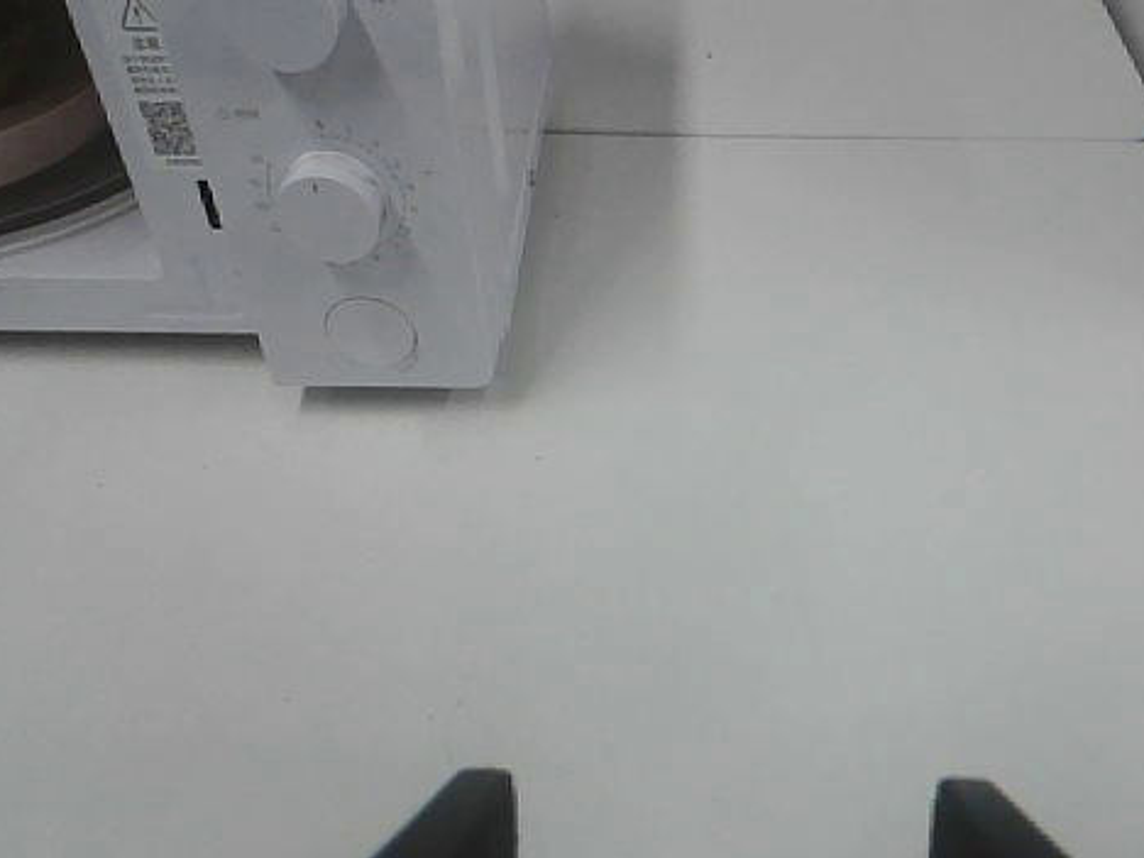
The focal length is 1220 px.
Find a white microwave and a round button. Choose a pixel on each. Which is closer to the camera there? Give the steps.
White microwave: at (294, 172), depth: about 42.5 cm
Round button: at (370, 331), depth: about 48.3 cm
Depths: 42.5 < 48.3
Closer to the camera: white microwave
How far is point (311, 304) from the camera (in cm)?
47.4
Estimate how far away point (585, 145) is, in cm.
65.9
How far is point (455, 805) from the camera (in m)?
0.108
